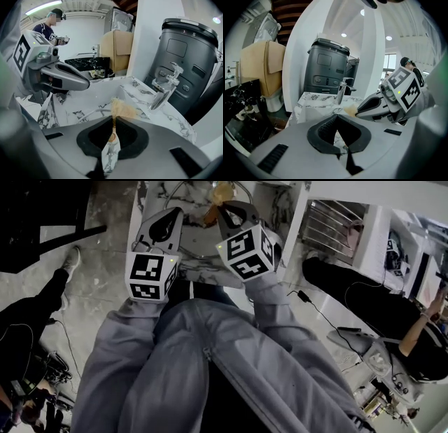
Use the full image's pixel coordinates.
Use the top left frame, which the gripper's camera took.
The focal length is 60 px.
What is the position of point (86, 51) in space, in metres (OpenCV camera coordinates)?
(-0.770, -1.161, 1.505)

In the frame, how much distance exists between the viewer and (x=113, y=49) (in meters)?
0.56

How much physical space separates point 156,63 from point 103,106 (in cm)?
61.4

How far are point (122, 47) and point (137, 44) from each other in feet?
0.54

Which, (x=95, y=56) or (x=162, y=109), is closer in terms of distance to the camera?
(x=162, y=109)

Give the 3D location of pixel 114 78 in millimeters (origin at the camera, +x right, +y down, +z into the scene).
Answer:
(15, -60, 300)

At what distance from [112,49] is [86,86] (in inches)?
25.07

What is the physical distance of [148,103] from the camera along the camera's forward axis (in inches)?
8.89

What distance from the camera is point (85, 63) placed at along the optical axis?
58.0cm

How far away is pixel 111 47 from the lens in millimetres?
577

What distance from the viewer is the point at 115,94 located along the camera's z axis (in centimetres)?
36.3

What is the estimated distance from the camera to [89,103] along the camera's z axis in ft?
1.01

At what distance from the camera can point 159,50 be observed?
376 mm

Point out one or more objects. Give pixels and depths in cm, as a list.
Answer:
- brush [122,110]: 11.3 cm

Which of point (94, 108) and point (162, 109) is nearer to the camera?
point (162, 109)

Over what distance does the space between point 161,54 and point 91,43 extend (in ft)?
6.05

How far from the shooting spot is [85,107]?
313 mm
